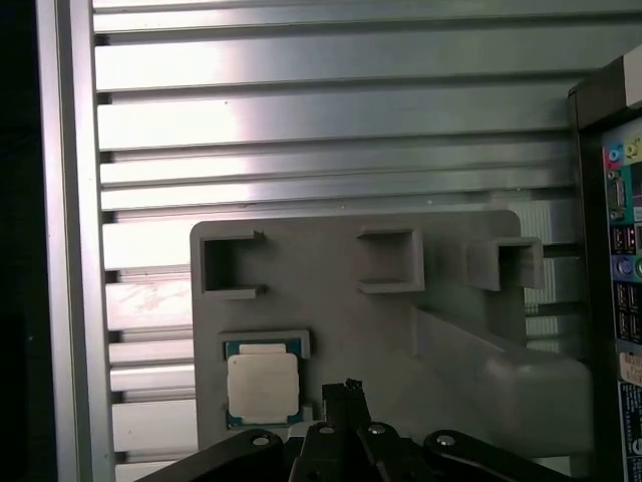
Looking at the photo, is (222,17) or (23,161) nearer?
(222,17)

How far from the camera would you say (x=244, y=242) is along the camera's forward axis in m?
0.260

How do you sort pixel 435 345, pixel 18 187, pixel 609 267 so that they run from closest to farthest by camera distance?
1. pixel 435 345
2. pixel 609 267
3. pixel 18 187

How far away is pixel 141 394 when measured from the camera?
0.863 feet

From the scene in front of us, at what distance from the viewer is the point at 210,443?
25.5 cm

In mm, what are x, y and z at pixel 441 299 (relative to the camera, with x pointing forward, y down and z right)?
(262, 36, 81)

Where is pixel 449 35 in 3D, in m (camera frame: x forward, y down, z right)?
(0.271, -0.144, 0.090)

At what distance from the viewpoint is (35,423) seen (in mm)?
1090

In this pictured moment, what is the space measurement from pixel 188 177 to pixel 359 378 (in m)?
0.174

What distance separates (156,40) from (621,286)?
34.1 centimetres

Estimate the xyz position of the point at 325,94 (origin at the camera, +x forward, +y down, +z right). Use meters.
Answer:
(0.269, -0.101, 0.004)

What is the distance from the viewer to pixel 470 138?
271 millimetres

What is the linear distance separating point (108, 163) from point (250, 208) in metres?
0.100

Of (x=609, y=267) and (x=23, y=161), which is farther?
(x=23, y=161)

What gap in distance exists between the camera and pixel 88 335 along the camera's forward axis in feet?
0.858

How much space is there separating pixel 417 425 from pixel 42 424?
4.046ft

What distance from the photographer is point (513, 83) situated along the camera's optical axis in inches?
10.68

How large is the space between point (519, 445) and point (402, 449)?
0.152 feet

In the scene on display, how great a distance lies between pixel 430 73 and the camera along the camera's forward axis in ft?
0.884

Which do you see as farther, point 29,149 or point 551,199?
point 29,149

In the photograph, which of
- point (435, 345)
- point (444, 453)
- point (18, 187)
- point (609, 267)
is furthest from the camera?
point (18, 187)

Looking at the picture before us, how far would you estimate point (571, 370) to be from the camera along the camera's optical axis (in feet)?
0.401

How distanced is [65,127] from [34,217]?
1.051 m
